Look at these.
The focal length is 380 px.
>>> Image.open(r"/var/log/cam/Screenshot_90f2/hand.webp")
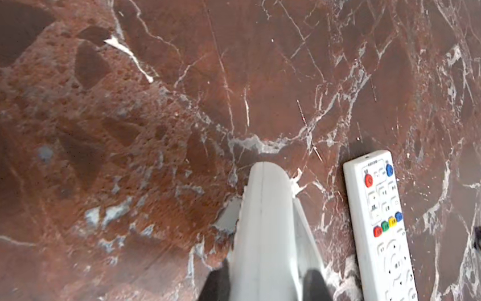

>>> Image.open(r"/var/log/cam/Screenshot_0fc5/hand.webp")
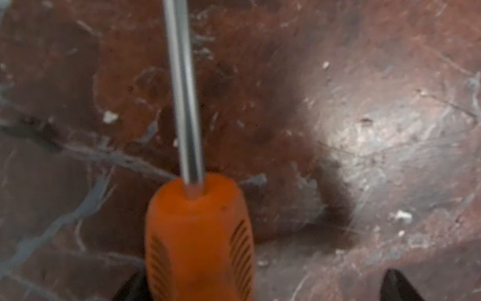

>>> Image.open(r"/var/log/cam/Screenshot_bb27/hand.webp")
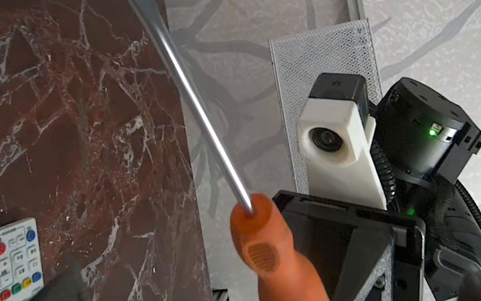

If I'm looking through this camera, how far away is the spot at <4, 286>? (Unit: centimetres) Approx. 33.3 cm
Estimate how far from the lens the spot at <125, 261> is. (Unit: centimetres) Approx. 52.8 cm
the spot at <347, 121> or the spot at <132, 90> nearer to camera The spot at <347, 121>
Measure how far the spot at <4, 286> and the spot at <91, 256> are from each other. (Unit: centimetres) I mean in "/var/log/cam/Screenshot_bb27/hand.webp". Approx. 13.2 cm
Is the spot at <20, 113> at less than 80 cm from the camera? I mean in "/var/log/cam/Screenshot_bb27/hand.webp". Yes
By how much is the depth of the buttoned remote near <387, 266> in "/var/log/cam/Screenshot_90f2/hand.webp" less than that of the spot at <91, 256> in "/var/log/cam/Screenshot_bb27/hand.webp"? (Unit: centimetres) 18.7 cm
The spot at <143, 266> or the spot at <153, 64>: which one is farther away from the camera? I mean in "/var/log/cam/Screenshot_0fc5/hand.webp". The spot at <143, 266>
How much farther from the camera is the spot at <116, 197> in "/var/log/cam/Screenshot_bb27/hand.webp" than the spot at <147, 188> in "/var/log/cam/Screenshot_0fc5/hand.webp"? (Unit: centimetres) 42.7 cm
